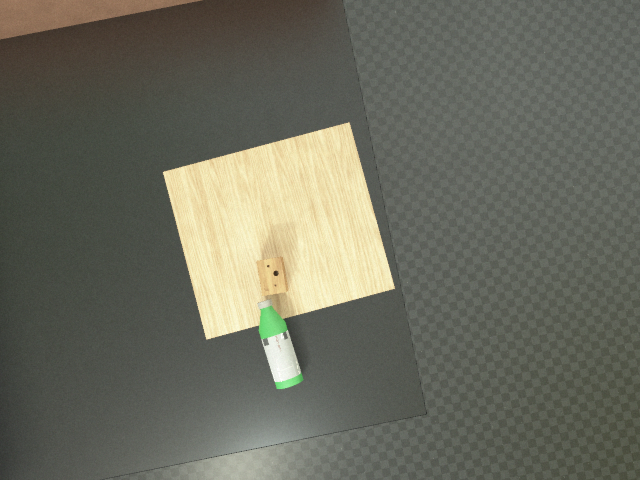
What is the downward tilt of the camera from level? Approximately 88 degrees
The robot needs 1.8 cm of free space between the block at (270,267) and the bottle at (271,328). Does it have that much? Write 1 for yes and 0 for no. 0
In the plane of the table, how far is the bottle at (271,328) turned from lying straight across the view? Approximately 72 degrees
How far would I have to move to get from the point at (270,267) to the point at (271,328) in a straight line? Approximately 12.3 cm
